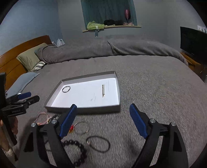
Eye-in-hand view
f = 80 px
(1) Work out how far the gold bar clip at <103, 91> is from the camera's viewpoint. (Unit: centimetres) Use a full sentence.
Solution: Relative to the camera, the gold bar clip at <103, 91> sits at a depth of 31.0 centimetres.
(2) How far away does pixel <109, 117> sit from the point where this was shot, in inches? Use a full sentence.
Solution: The estimated depth of pixel <109, 117> from the camera is 8.3 inches.
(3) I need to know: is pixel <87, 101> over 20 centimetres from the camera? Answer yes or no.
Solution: yes
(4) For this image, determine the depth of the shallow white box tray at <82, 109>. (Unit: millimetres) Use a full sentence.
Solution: Relative to the camera, the shallow white box tray at <82, 109> sits at a depth of 223 millimetres.
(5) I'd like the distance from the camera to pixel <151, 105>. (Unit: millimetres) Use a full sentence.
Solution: Pixel <151, 105> sits 210 millimetres from the camera.
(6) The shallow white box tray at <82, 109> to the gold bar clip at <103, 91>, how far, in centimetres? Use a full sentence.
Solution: The distance separating the shallow white box tray at <82, 109> and the gold bar clip at <103, 91> is roughly 11.9 centimetres.
